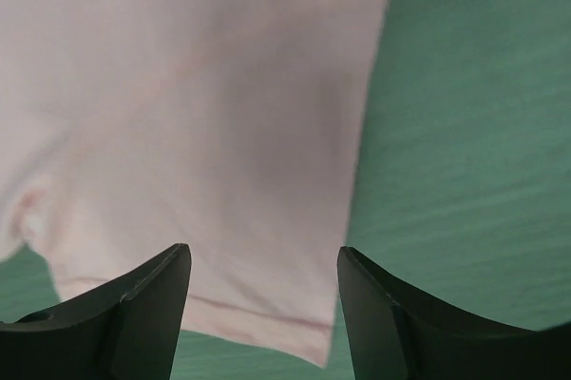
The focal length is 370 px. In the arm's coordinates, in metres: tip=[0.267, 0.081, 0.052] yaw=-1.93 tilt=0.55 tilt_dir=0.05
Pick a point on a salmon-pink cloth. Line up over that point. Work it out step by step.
Salmon-pink cloth: pixel (145, 116)
Going straight down, the gripper lands at: (282, 215)
Offset right in the picture ~ -0.068 m
Offset up in the picture ~ 0.046 m
Picture right, in the arm's axes = (cos(yaw), sin(yaw)) = (cos(-1.93), sin(-1.93)) = (-0.352, -0.936)
Picture up, in the arm's axes = (-sin(yaw), cos(yaw)) = (0.936, -0.352)
Move = offset right * picture right + offset up * picture up = -0.068 * (-0.352, -0.936) + 0.046 * (0.936, -0.352) = (0.067, 0.047) m
New position = tip + move = (0.267, 0.081) + (0.067, 0.047) = (0.334, 0.128) m
Distance to move = sqrt(0.067**2 + 0.047**2) = 0.082 m
Already lined up (within 0.02 m)? 0.082 >= 0.02, so no
